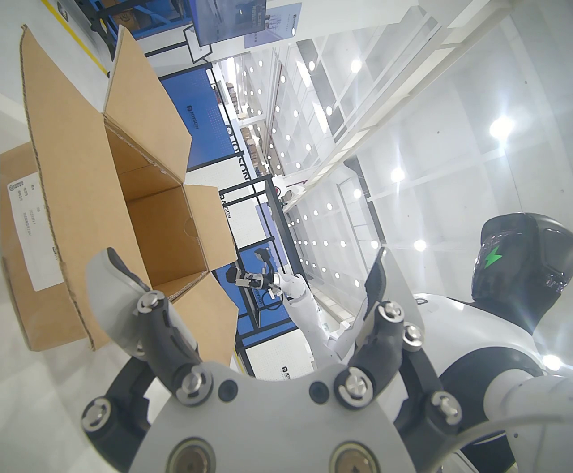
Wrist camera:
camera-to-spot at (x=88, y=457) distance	23 cm
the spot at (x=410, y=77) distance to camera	388 cm
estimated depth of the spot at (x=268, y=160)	733 cm
